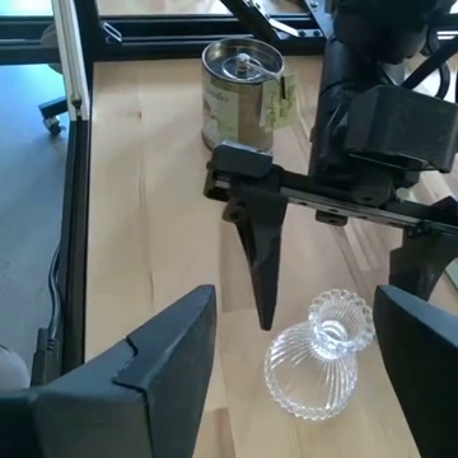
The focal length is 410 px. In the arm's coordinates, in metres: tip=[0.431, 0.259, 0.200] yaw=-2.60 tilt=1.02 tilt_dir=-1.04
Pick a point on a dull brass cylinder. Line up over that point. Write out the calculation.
Dull brass cylinder: at (242, 94)
Going straight down, the gripper lands at: (271, 448)
Gap right in the picture ≈ -0.029 m
Gap up in the picture ≈ 0.268 m
Picture right, in the arm's axes = (cos(yaw), sin(yaw)) = (cos(-2.60), sin(-2.60)) = (-0.857, -0.516)
Picture up, in the arm's axes = (-sin(yaw), cos(yaw)) = (0.516, -0.857)
Move = gap right × picture right + gap up × picture up = -0.029 × (-0.857, -0.516) + 0.268 × (0.516, -0.857) = (0.163, -0.215) m
New position = tip + move = (0.431, 0.259) + (0.163, -0.215) = (0.594, 0.044) m
Distance to move = √(0.163² + (-0.215)²) = 0.270 m
Lined up to begin with (within 0.02 m)? 0.270 ≥ 0.02, so no
